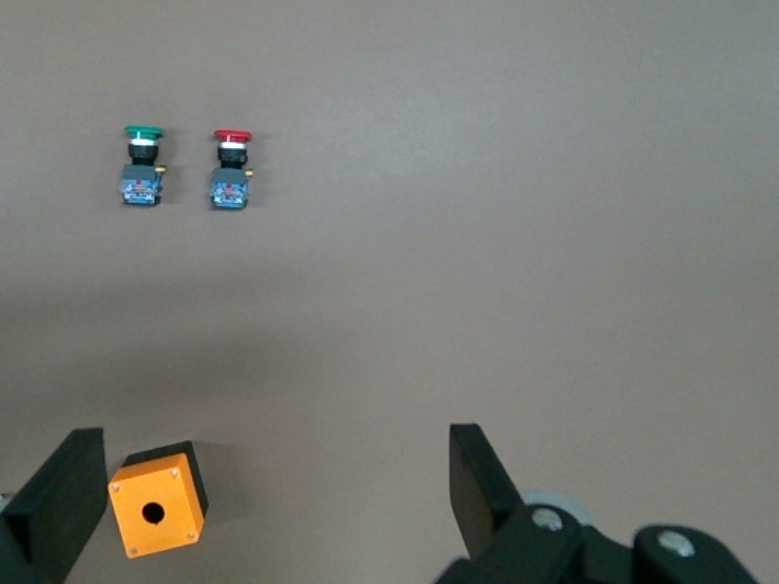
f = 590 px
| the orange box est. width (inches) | 3 |
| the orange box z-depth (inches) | 22 |
